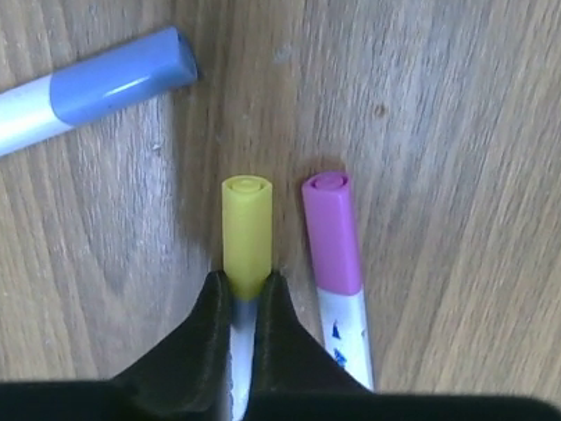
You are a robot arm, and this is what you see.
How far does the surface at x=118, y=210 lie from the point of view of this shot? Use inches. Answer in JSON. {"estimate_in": 5.5}
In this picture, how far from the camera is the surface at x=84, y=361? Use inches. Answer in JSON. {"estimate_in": 6.5}
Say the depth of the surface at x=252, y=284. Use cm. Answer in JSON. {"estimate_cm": 13.5}
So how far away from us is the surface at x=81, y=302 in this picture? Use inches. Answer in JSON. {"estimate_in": 6.1}
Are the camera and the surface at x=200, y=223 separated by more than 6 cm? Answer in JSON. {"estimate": true}
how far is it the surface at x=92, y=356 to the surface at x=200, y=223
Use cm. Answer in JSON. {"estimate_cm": 5.9}
